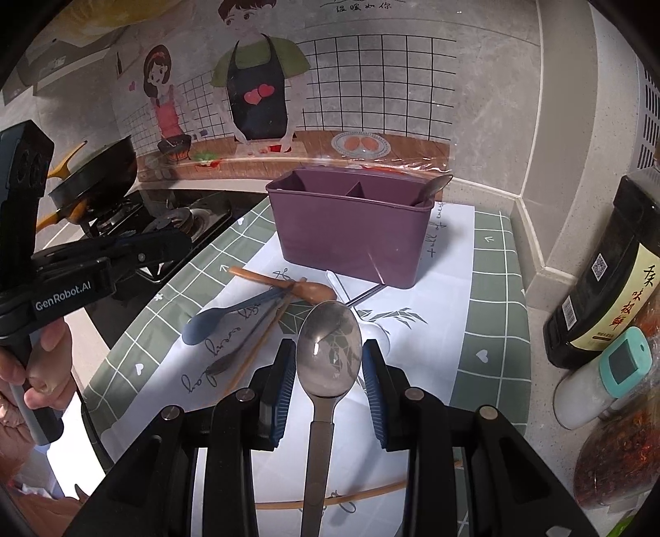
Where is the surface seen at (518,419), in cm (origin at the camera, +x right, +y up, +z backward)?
(17.0, -12.5, -15.5)

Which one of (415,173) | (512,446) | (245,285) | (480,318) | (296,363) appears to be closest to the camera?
(512,446)

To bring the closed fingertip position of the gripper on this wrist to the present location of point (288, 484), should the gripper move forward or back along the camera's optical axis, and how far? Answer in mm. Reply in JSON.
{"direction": "forward", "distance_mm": 28}

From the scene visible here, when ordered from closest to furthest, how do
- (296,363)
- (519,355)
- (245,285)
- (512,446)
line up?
(512,446) < (296,363) < (519,355) < (245,285)

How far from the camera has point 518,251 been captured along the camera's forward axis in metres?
0.297

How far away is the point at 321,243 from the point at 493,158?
1.097 ft

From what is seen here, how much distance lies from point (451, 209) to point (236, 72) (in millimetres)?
538

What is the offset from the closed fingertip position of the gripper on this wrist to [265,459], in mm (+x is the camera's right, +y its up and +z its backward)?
(-56, -117, -45)

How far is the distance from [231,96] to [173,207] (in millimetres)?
294

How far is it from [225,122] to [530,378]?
0.744m

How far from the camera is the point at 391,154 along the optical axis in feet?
1.371

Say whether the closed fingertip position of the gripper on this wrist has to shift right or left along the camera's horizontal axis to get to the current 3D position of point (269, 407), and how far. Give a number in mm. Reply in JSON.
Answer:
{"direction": "left", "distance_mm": 20}

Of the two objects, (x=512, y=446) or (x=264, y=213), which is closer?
(x=512, y=446)

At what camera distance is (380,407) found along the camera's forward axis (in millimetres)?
76

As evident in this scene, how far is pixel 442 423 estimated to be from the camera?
0.061m

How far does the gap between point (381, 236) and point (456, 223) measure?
0.198m

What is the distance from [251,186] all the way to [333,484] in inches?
22.91

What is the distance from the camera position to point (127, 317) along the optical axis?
0.293 m

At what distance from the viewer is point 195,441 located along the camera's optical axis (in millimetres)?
61

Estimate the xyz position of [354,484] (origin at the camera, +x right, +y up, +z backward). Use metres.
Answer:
(0.020, -0.164, -0.155)

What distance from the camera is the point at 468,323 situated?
25.1cm

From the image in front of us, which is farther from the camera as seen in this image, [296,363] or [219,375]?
[219,375]

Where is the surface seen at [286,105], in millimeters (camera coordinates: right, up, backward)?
(-87, 357, -423)

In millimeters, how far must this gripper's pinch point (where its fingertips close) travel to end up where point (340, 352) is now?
8

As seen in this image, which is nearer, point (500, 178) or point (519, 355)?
point (519, 355)

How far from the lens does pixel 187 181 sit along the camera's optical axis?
675mm

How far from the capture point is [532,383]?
0.188 metres
